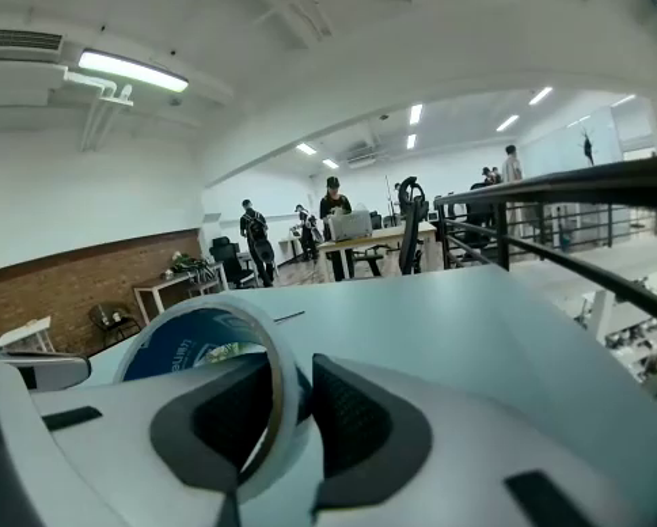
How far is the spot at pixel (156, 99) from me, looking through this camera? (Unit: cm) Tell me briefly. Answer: Somewhere near 171 cm.
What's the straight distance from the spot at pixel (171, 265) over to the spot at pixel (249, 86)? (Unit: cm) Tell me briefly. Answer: The distance is about 307 cm.
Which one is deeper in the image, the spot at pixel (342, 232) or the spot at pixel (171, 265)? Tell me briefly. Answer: The spot at pixel (171, 265) is further away.
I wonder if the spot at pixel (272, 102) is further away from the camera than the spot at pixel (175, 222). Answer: no
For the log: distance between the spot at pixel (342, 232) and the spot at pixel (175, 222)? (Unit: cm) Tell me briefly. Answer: ~265 cm
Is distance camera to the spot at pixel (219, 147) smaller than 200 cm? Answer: no
